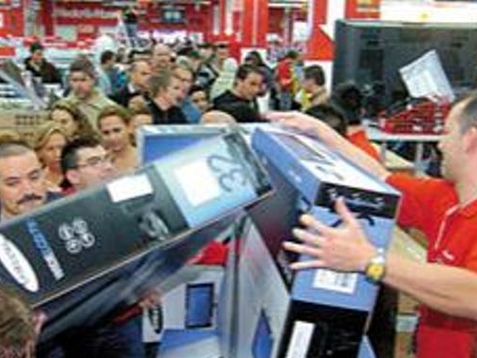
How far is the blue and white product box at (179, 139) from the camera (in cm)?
247.9
